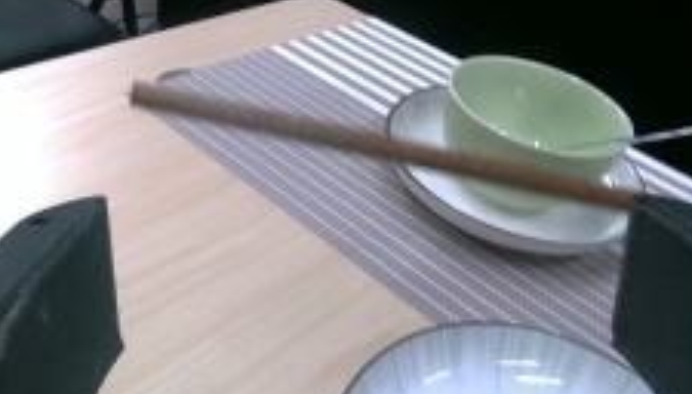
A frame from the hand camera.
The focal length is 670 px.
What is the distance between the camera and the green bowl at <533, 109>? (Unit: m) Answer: 0.487 metres
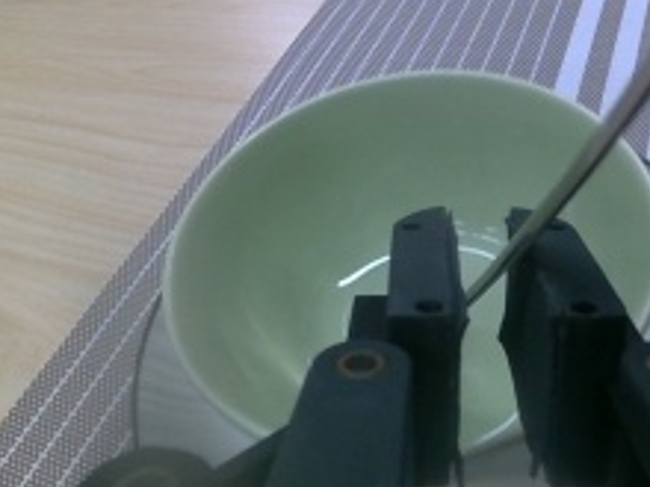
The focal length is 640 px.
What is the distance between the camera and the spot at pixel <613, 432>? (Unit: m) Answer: 0.073 metres
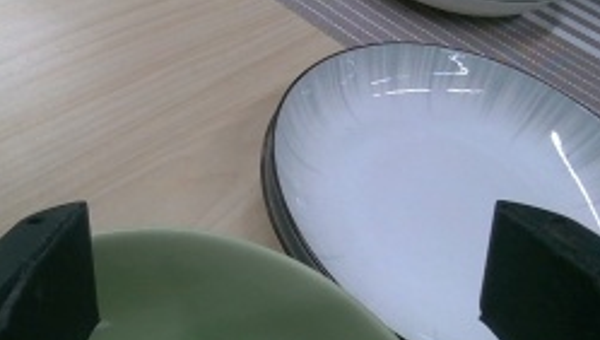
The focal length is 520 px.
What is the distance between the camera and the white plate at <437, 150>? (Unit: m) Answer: 0.269 metres
